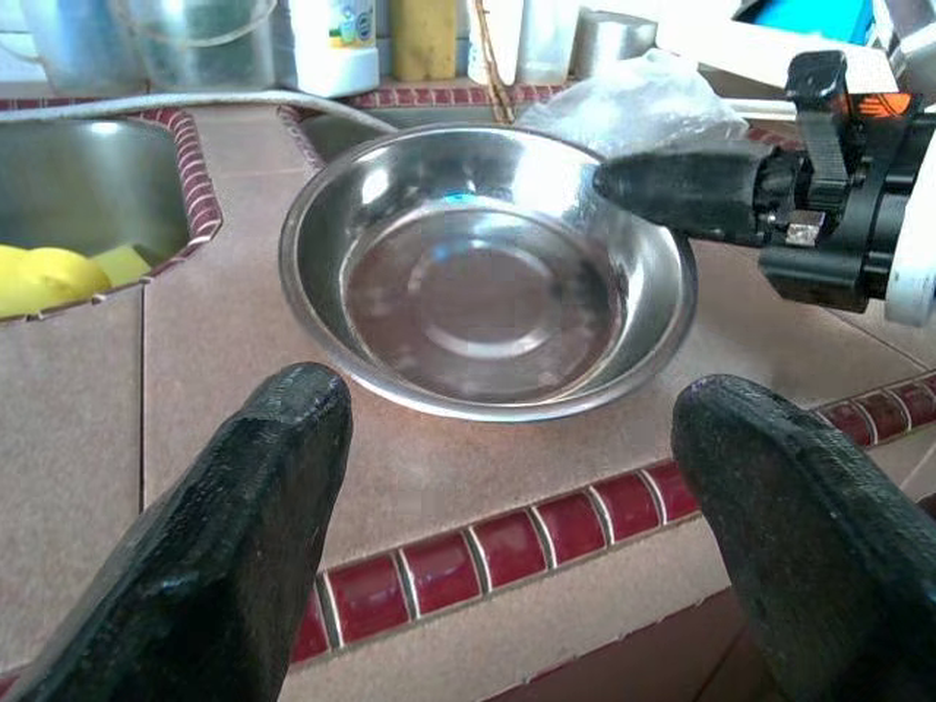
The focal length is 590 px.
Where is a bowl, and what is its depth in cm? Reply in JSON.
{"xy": [459, 269], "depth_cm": 23.6}
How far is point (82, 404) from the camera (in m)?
0.184
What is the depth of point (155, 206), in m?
0.489
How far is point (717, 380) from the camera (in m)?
0.097
